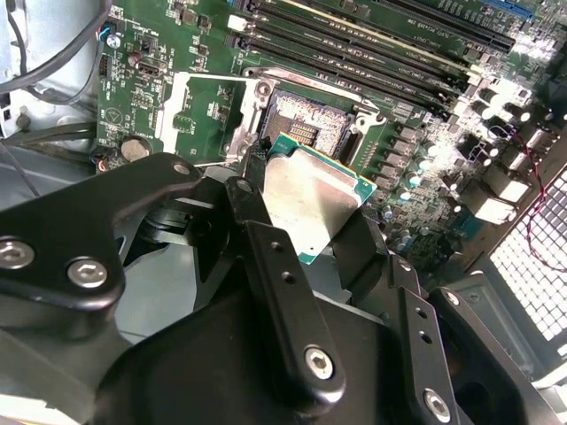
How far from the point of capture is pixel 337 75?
22.7cm

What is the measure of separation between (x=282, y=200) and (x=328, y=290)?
0.495 feet

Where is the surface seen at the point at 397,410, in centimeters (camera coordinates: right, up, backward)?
(2.2, -3.9, -6.8)

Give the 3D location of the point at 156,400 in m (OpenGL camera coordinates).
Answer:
(-0.019, -0.029, -0.053)

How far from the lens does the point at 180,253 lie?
0.249 m

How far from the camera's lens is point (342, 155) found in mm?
261

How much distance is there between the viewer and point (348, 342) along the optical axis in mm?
80

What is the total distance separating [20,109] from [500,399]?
1.078 feet

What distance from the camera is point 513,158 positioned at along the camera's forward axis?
0.809ft

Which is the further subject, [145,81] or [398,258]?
[145,81]

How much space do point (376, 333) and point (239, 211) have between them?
49mm

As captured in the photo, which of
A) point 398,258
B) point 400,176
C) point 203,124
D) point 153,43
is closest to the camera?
point 398,258

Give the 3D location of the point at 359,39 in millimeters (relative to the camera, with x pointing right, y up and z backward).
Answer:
(47, 105, -214)

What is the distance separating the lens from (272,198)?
14.1 centimetres

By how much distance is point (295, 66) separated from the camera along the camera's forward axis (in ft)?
0.737

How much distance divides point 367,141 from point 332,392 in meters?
0.219

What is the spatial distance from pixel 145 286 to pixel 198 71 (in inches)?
5.61

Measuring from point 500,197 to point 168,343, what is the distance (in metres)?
0.261

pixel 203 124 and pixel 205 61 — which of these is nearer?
pixel 205 61

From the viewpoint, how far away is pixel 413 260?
320mm

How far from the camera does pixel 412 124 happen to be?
0.812 feet

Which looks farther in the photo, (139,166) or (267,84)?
(267,84)

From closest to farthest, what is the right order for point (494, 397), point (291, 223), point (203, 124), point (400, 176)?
point (494, 397) → point (291, 223) → point (203, 124) → point (400, 176)
